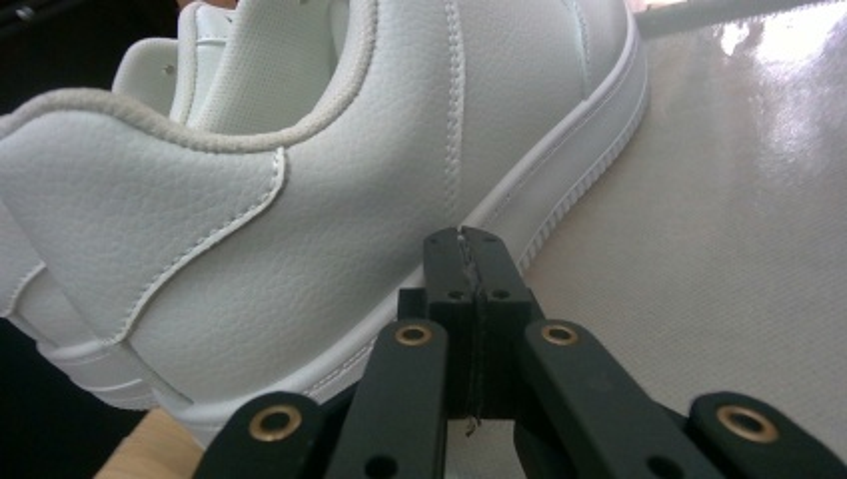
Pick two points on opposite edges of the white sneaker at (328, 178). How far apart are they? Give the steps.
Actual size ~ 21.7 cm
Edge pixels: (70, 301), (635, 34)
Apparent size = sqrt((635 - 70)**2 + (301 - 34)**2) = 625 px
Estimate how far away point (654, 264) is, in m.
0.141
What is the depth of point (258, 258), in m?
0.106
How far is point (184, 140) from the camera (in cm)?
9.4
